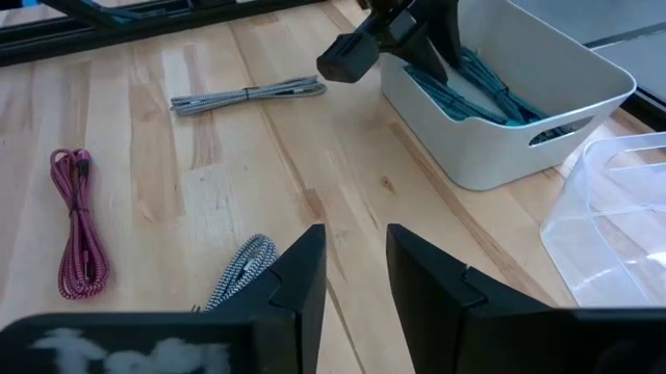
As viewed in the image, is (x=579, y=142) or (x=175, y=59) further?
(x=175, y=59)

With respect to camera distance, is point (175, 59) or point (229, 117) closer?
point (229, 117)

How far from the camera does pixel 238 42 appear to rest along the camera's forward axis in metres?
0.461

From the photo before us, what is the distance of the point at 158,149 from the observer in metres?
0.335

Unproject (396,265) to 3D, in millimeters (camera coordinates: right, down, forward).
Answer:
(20, 24, 101)

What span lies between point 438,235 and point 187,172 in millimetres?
229

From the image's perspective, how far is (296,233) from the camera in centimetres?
27.1

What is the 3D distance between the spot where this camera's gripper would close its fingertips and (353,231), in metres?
0.164

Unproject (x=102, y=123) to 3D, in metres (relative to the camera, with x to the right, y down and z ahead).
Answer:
(-0.246, -0.068, 0.362)

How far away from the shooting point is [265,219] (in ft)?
0.918

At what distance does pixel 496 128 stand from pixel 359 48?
0.111 metres

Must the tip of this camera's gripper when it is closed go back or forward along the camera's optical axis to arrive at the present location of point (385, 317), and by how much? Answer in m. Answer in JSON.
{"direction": "forward", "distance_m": 0.120}

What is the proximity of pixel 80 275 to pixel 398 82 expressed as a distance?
31.1 cm

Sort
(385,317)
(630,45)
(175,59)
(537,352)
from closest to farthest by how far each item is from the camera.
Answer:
(537,352)
(385,317)
(175,59)
(630,45)

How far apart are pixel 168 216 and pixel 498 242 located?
0.883 feet

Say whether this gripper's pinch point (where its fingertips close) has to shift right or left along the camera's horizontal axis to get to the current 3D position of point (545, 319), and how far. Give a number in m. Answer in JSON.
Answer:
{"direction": "right", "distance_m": 0.018}

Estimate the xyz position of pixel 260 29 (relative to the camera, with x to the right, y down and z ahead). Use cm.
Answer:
(-10.0, -22.3, 48.2)

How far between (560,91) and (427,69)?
0.126 m

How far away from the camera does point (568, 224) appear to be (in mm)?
237

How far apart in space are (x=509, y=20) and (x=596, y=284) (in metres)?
0.264

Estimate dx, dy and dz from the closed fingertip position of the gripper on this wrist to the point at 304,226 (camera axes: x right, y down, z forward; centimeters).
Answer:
(-3.2, 1.5, 16.6)

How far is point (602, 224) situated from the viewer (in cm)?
26.8

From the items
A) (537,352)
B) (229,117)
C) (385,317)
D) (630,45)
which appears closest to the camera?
(537,352)

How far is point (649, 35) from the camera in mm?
2086

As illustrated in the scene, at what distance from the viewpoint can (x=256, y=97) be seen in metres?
0.375

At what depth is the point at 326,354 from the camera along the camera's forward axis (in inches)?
8.47

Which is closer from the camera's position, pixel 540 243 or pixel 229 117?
pixel 540 243
